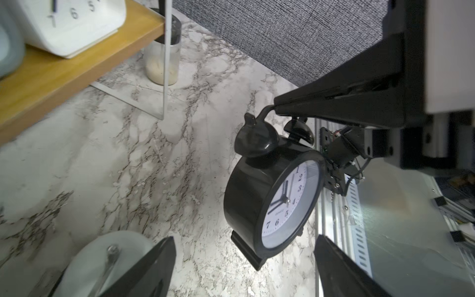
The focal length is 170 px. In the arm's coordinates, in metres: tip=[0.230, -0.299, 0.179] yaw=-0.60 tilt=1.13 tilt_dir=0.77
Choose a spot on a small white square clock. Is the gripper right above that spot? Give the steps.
Small white square clock: at (61, 26)
Going straight down, the gripper lands at: (194, 263)
Offset right in the image ≈ -0.133 m
Offset up in the image ≈ 0.111 m
Image right, in the arm's axes = (cos(yaw), sin(yaw)) = (cos(-0.60), sin(-0.60)) = (0.825, -0.565)
Image up, in the arm's axes = (-sin(yaw), cos(yaw)) = (0.565, 0.825)
Move = offset right × image right + offset up × image up = -0.133 × (0.825, -0.565) + 0.111 × (0.565, 0.825) = (-0.047, 0.167) m
Goal = tip + move = (0.230, -0.299) + (-0.047, 0.167) = (0.183, -0.132) m
Distance to move = √((-0.047)² + 0.167²) = 0.173 m
Lined up (within 0.02 m)? 0.173 ≥ 0.02, so no
